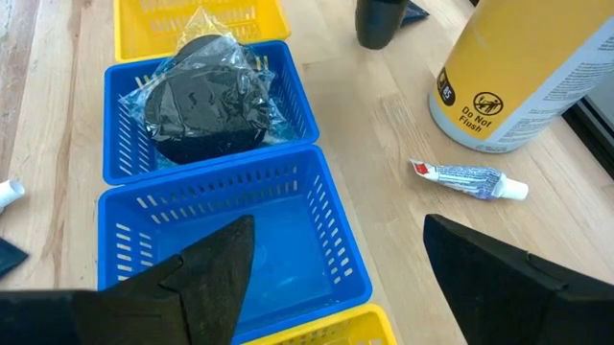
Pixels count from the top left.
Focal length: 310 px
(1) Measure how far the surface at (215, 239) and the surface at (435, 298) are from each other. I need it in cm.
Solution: 21.1 cm
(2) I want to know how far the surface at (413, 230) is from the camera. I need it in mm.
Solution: 262 mm
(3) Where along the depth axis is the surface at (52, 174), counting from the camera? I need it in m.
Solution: 0.267 m
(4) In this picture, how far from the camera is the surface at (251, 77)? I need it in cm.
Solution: 24.3 cm
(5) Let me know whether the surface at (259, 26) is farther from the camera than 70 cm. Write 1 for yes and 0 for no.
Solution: 0
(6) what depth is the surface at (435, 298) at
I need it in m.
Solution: 0.237 m
